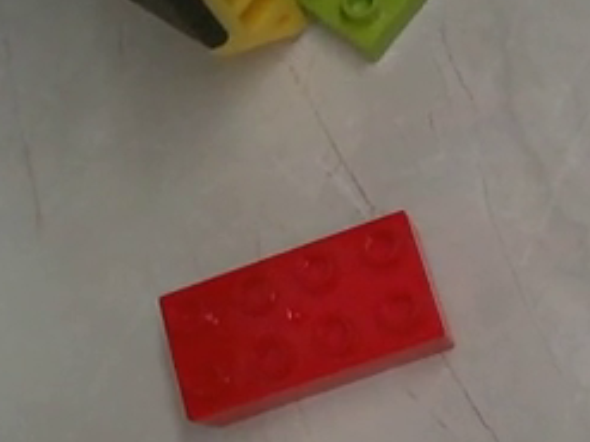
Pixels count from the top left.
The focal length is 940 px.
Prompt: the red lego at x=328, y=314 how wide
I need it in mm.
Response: Approximately 33 millimeters

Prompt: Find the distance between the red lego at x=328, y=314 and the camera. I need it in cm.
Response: Approximately 21.8 centimeters

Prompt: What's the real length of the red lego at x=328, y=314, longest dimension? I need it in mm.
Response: Approximately 63 millimeters

